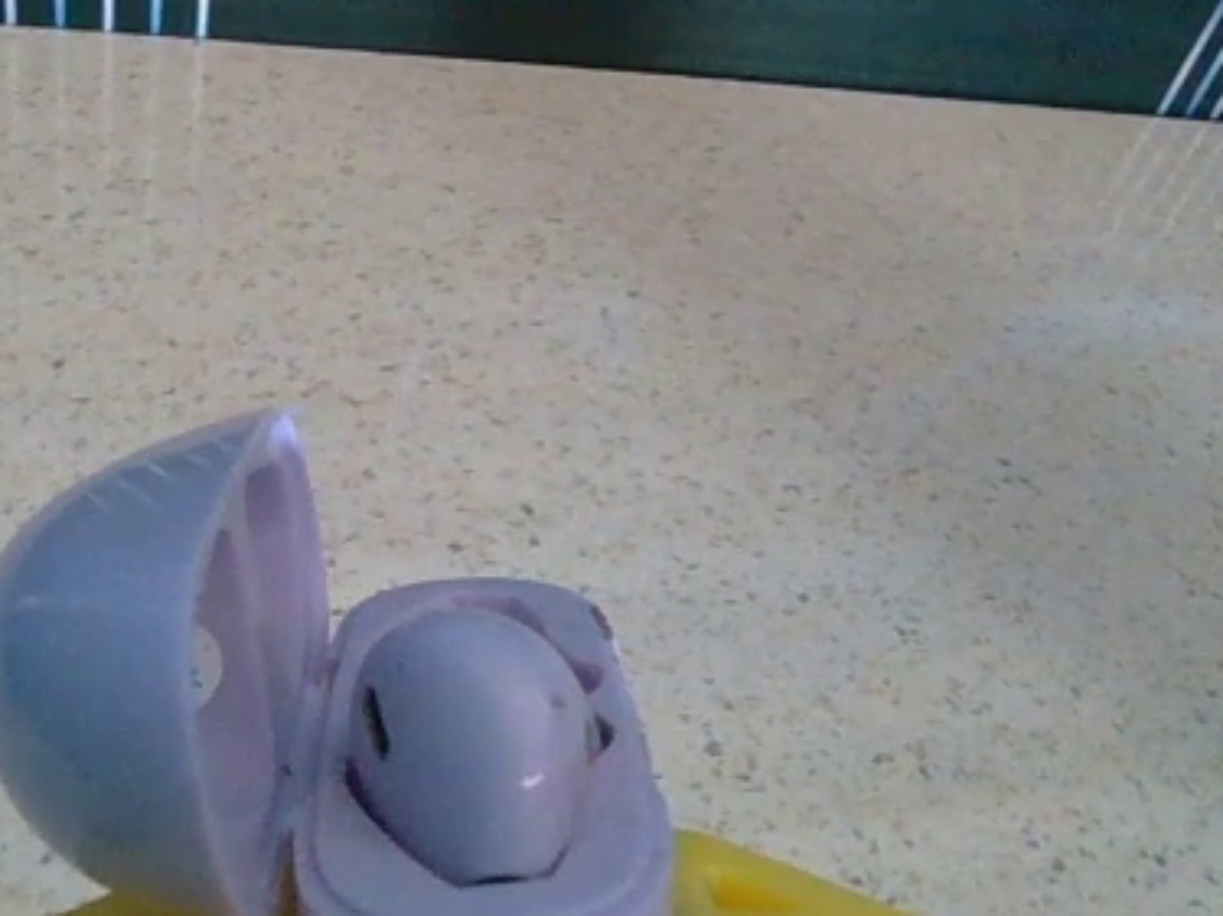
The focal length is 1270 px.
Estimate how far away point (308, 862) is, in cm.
6.4
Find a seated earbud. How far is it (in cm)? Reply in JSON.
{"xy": [471, 715], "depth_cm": 6.4}
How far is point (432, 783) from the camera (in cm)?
6.4
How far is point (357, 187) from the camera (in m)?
0.458
